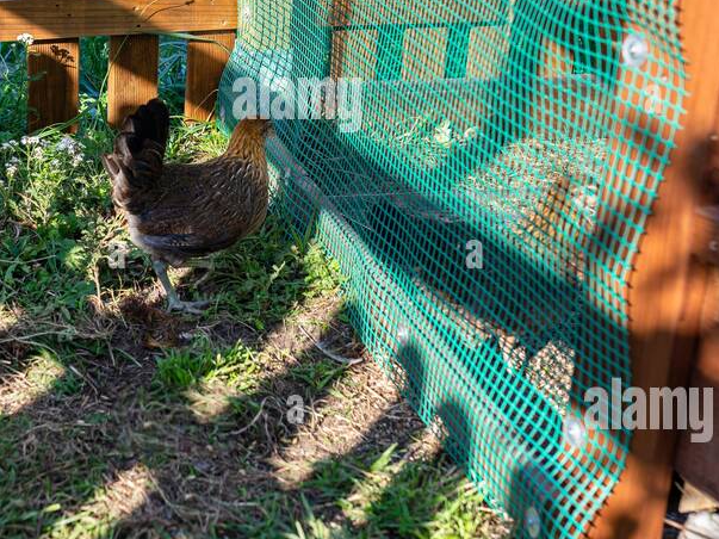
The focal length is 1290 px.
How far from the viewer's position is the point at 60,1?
445 centimetres

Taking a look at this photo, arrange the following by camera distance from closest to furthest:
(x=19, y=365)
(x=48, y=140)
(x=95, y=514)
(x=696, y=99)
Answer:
(x=696, y=99), (x=95, y=514), (x=19, y=365), (x=48, y=140)

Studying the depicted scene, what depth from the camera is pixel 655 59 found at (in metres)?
2.51

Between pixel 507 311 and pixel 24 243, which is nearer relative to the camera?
pixel 507 311

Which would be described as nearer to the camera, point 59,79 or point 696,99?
point 696,99

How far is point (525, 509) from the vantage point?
2.98m

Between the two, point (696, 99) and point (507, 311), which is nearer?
point (696, 99)

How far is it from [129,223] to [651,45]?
6.05 ft

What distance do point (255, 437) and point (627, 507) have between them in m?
0.99

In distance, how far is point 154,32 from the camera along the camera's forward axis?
4688 mm

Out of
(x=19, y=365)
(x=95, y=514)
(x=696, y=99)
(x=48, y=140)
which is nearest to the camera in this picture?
(x=696, y=99)

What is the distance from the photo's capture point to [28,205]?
165 inches

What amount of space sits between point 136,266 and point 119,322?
1.08 ft

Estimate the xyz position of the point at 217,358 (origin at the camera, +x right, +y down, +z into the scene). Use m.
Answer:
(-0.39, 0.24, 3.58)

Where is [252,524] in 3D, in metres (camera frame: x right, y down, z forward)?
(-0.24, 0.57, 2.98)

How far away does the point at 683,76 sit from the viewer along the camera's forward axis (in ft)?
8.02

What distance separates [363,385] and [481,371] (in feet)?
1.61

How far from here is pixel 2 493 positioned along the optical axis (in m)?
2.96

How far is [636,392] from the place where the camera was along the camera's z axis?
8.82 feet

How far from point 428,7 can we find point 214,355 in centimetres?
113

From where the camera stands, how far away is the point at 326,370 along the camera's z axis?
3620 mm

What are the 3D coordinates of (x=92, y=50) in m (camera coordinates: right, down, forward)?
(-1.08, -0.88, 5.11)

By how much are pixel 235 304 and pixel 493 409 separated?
1.07m
